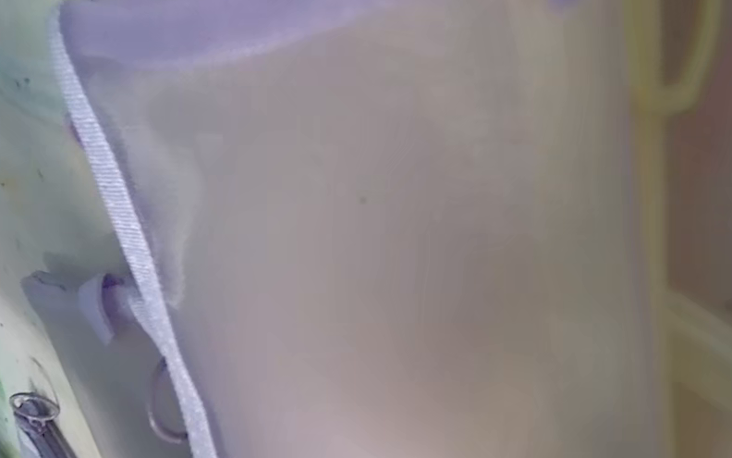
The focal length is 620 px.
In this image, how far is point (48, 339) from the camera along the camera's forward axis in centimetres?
28.0

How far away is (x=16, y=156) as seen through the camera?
223 mm

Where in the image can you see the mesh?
[398,295]

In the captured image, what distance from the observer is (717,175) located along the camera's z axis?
70 millimetres

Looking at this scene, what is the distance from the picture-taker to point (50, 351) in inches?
11.13

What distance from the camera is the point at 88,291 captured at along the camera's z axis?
0.205m
